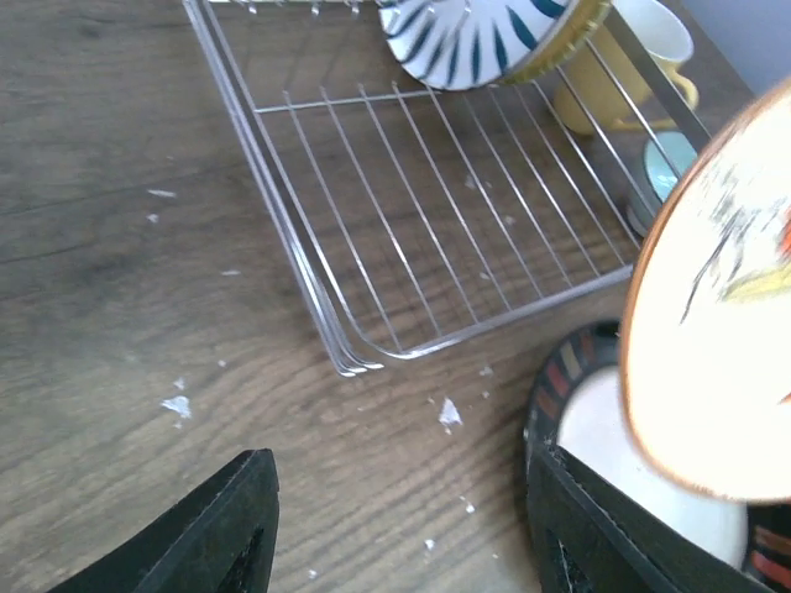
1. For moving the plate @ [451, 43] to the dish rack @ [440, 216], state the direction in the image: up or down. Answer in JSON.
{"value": "down"}
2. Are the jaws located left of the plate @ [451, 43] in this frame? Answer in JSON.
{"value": true}
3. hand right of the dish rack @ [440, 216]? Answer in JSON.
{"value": false}
